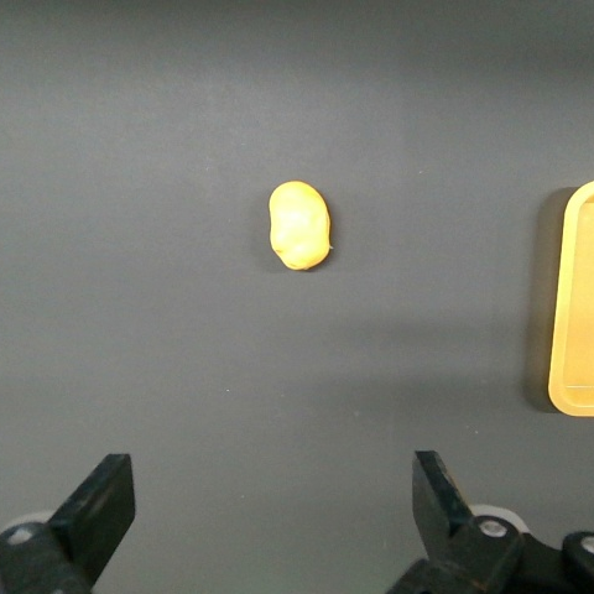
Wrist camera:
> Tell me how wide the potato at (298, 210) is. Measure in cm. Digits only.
6.2
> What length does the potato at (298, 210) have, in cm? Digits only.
9.4
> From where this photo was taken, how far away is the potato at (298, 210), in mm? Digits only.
505
